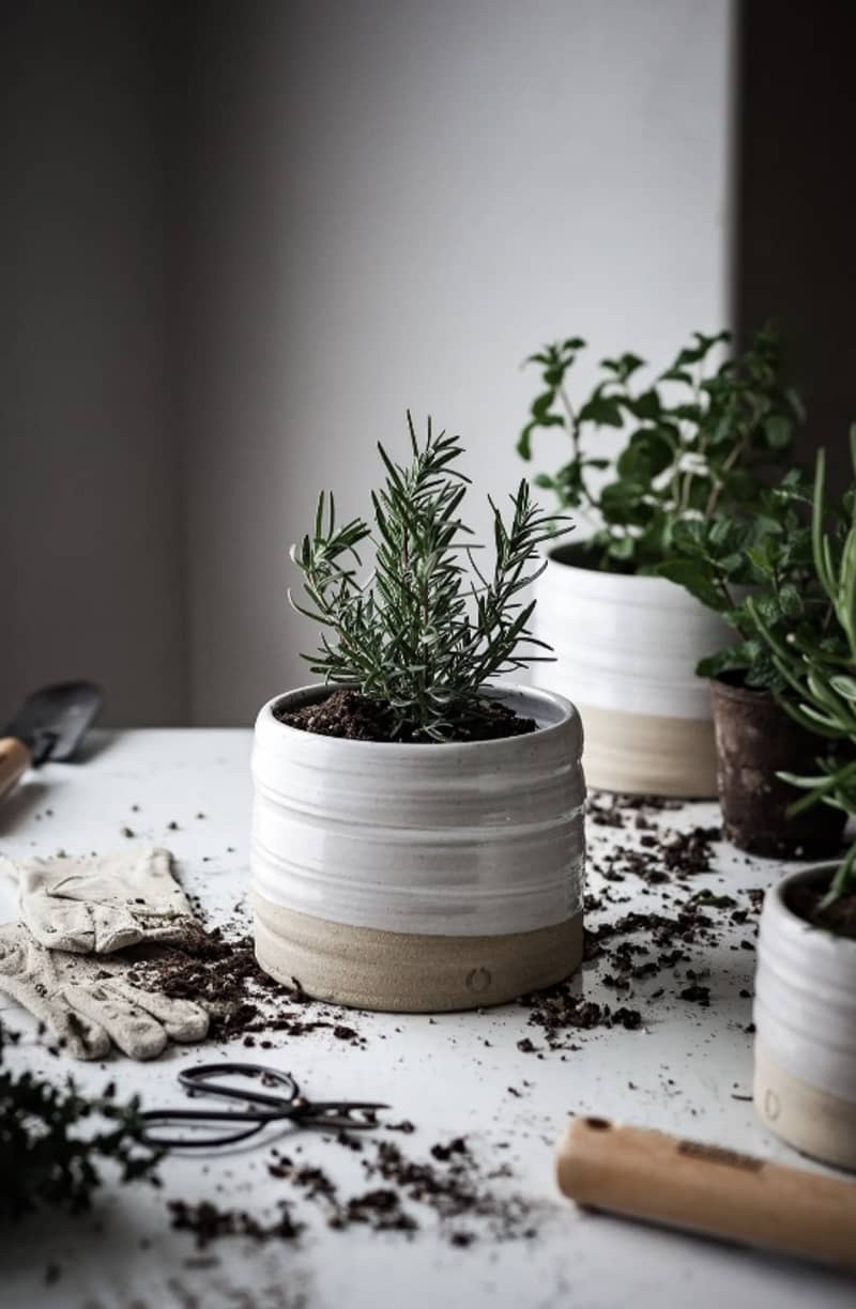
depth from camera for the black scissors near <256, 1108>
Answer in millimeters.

1058 millimeters.

